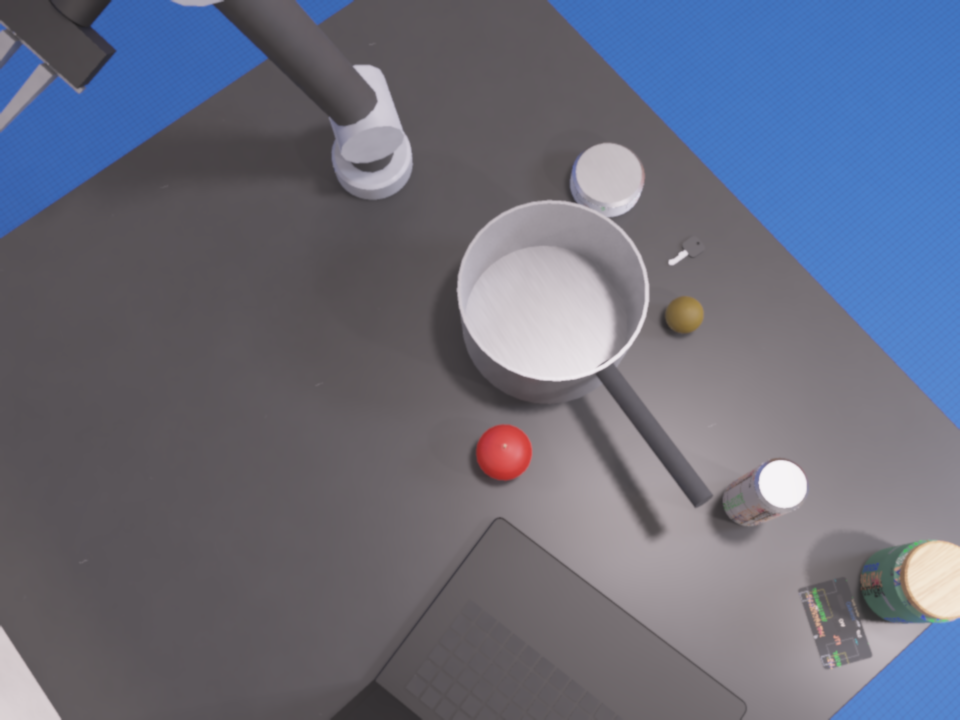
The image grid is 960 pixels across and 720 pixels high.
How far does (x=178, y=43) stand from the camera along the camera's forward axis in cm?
228.7

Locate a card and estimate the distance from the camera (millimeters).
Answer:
[835,623], 1028 millimeters

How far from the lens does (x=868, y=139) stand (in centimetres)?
222.0

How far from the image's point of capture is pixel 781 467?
3.083ft

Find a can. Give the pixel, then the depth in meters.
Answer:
(607, 178), 1.133 meters

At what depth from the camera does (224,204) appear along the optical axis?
116.2 cm

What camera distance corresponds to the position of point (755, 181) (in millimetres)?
2191

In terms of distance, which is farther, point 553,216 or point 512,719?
point 553,216

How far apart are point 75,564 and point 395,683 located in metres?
0.371

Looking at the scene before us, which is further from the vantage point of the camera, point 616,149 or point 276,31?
point 616,149

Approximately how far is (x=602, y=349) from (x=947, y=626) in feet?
4.129

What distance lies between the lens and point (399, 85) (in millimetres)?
1207

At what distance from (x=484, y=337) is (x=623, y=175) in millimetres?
252

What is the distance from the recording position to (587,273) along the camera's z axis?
1134 mm

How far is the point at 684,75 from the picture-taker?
226.5 cm

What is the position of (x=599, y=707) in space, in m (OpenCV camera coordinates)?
(0.123, 0.358, 0.994)

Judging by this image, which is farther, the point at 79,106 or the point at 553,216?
the point at 79,106

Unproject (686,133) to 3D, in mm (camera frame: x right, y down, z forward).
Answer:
(475, -521, 2224)

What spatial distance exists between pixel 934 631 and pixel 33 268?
5.754 feet
